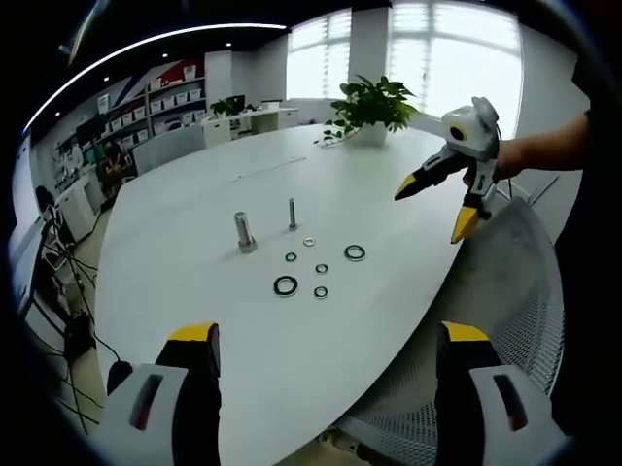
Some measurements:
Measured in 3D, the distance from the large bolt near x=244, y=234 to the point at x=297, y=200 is 183 mm.
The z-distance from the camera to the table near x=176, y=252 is 308 mm.
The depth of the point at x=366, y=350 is 207 mm.
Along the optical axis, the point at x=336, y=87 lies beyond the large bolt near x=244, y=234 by 1931 mm.
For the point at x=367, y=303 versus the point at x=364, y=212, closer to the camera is the point at x=367, y=303.
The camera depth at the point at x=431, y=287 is 279 mm.
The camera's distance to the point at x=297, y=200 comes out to 457 mm.
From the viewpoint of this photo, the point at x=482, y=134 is 172 mm away.
